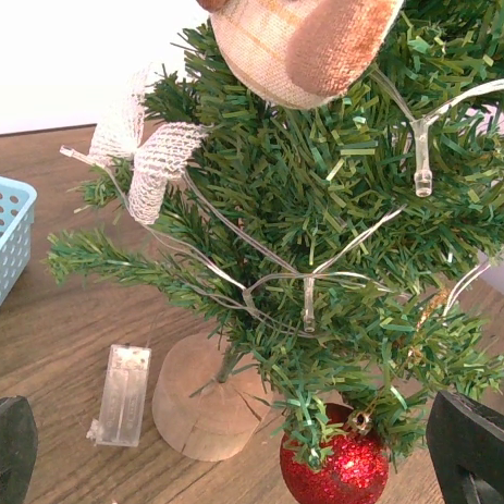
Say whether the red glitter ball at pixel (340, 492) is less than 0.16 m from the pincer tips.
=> yes
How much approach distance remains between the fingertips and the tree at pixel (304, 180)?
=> 89 mm
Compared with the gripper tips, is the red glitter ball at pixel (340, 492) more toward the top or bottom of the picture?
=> bottom
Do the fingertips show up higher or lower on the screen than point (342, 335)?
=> lower
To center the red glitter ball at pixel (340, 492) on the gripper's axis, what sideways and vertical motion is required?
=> 45 mm to the right and 87 mm down
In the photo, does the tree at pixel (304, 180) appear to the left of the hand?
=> no
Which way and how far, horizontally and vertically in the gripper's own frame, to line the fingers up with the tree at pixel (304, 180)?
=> 28 mm to the right and 33 mm up
